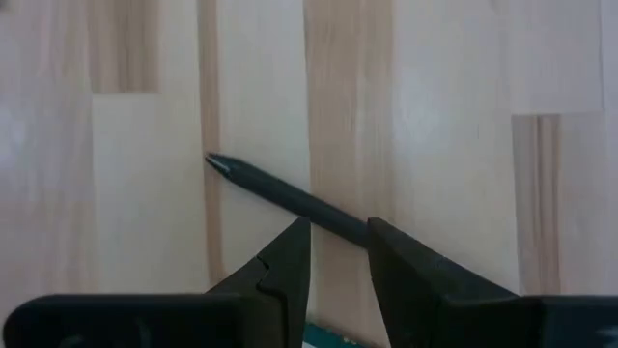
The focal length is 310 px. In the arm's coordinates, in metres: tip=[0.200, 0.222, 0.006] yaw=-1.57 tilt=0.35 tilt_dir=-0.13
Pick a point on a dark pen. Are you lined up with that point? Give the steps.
Dark pen: pixel (289, 196)
Spot straight below the gripper: (333, 221)
Offset right in the image ≈ -0.018 m
Offset up in the image ≈ 0.010 m
Image right, in the arm's axes = (cos(yaw), sin(yaw)) = (cos(-1.57), sin(-1.57)) = (0.001, -1.000)
Image up, in the arm's axes = (-sin(yaw), cos(yaw)) = (1.000, 0.001)
Move = offset right * image right + offset up * image up = -0.018 * (0.001, -1.000) + 0.010 * (1.000, 0.001) = (0.010, 0.018) m
Goal = tip + move = (0.200, 0.222) + (0.010, 0.018) = (0.210, 0.240) m
Distance to move = sqrt(0.010^2 + 0.018^2) = 0.021 m
Lined up (within 0.02 m)? 0.021 >= 0.02, so no
